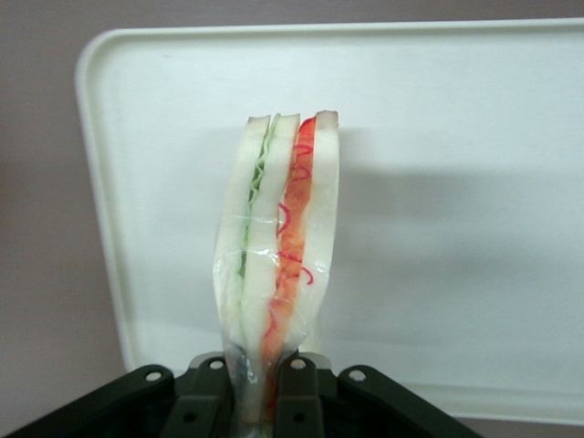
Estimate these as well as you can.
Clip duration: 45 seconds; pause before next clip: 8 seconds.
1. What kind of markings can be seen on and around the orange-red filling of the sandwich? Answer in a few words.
Thin, curved pinkish-red lines
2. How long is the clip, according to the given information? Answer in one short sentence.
The clip lasts 45 seconds.
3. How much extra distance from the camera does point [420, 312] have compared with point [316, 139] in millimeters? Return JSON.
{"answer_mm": 87}
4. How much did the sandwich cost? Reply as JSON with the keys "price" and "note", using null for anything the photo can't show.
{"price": null, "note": "The photo doesn't show what the sandwich cost."}
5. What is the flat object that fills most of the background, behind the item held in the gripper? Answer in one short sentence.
It is a white tray with rounded corners.
